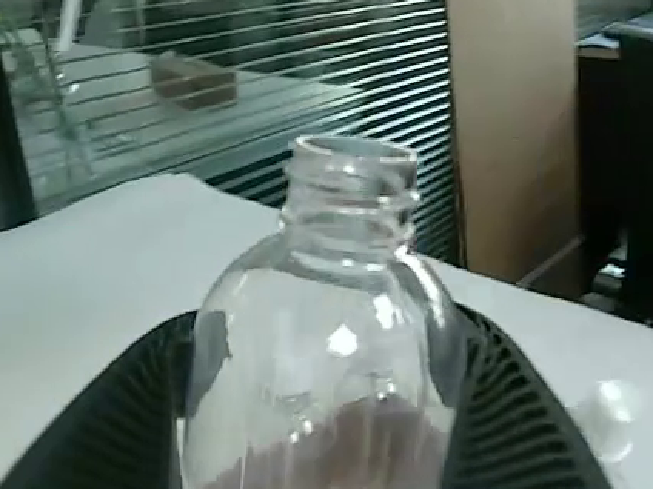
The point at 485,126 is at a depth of 45.6 inches.
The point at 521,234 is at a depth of 52.2 inches.
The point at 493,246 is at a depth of 49.4 inches.
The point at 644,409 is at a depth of 17.0 inches.
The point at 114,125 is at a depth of 31.2 inches.
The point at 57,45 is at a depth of 28.1 inches.
